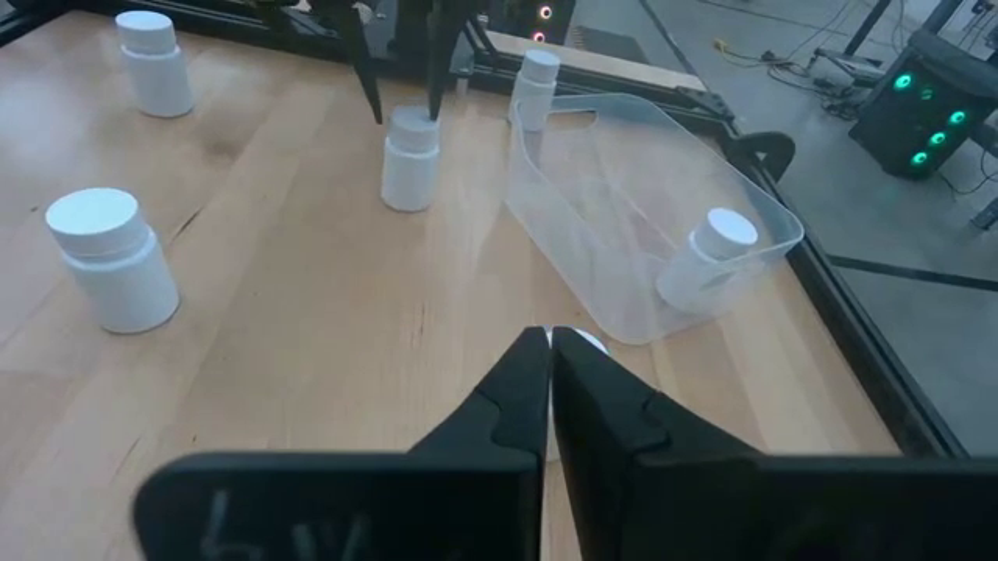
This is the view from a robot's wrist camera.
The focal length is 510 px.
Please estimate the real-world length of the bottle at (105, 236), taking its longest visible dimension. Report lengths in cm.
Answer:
Roughly 7.5 cm.
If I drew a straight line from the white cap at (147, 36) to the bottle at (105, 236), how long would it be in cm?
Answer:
Straight line: 22.5 cm.
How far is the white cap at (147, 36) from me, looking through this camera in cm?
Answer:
Its depth is about 36.9 cm.
